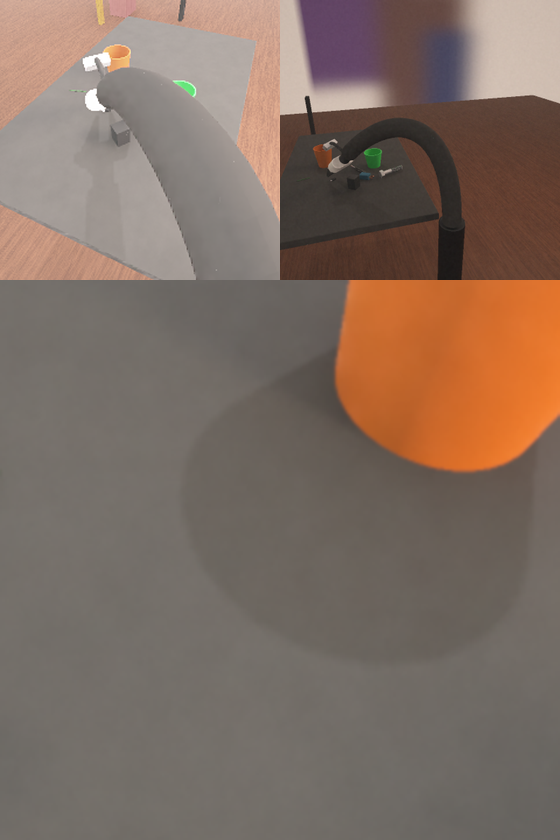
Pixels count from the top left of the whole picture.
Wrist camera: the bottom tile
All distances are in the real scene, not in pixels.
From the spot at (514, 799), how far is the spot at (77, 746)? Reply in plain English. Somewhere around 9.4 centimetres.
Of the spot at (77, 746) and the spot at (84, 290), which lies nearer to the camera? Reply in plain English. Going with the spot at (77, 746).
How far is the spot at (123, 588) away from the spot at (380, 769)? Reply in plain English. It comes to 7.1 centimetres.
9 centimetres: is the spot at (123, 588) farther than that from the camera? yes
distance camera the spot at (380, 769)
Reply in plain English. About 19.1 centimetres from the camera.
